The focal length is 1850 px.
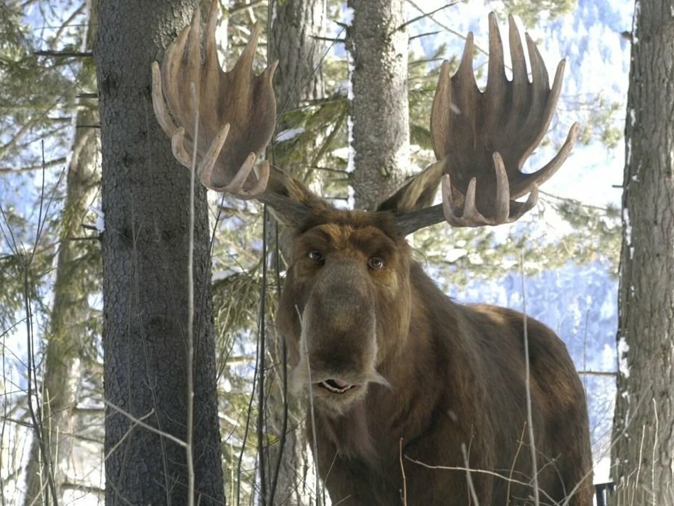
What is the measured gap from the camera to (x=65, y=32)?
35.1 m

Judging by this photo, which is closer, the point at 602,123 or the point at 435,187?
the point at 435,187

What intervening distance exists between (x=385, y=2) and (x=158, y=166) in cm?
792

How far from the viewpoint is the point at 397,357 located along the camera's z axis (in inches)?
349

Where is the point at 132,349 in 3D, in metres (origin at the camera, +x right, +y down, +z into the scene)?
(-0.97, 0.46, 8.81)

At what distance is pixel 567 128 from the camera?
54.5 m

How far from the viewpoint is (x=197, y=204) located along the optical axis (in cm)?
926

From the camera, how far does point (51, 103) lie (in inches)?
985

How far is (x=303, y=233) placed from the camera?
9.16m

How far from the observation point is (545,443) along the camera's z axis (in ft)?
35.6

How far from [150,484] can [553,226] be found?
2744 cm

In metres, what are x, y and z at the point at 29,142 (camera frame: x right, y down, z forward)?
(-4.94, -1.78, 29.63)

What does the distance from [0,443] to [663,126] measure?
12.9 meters

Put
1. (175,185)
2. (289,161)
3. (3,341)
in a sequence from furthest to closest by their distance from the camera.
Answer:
(289,161), (175,185), (3,341)

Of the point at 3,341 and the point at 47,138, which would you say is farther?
the point at 47,138

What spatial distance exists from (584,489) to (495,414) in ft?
6.31

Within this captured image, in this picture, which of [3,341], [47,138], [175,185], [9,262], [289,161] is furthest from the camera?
[47,138]

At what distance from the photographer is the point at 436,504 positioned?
8593 millimetres

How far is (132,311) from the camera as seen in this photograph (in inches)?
345

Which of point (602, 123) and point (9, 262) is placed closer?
point (9, 262)

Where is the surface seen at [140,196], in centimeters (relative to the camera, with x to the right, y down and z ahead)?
(-96, -28, 900)

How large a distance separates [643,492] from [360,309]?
33.0 feet

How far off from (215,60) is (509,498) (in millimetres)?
2740
